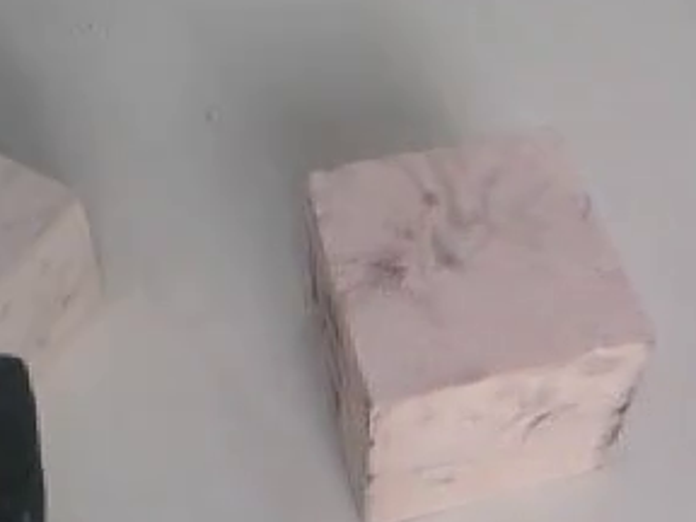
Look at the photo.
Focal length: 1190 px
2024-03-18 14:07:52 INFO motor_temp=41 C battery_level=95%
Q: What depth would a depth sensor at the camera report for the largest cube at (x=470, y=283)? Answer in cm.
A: 32.1cm
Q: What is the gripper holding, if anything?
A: Nothing that can be seen
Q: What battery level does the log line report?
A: The log line reports a battery level of 95%.
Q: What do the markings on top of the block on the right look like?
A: They are dark, smudgy streaks and spots on a pale pinkish surface.
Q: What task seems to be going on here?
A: Probably picking up or moving blocks
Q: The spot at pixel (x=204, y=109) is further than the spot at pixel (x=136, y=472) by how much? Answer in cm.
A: 8.1cm
